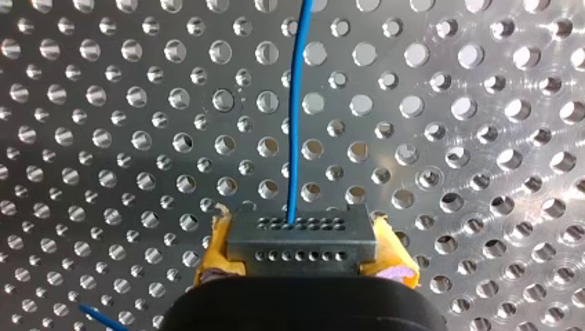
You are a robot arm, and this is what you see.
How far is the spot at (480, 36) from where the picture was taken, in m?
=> 0.158 meters
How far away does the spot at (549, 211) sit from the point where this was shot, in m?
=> 0.174 meters
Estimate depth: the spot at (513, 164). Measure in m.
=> 0.170 meters
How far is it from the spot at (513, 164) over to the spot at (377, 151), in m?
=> 0.055 meters
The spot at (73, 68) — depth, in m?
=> 0.189 meters
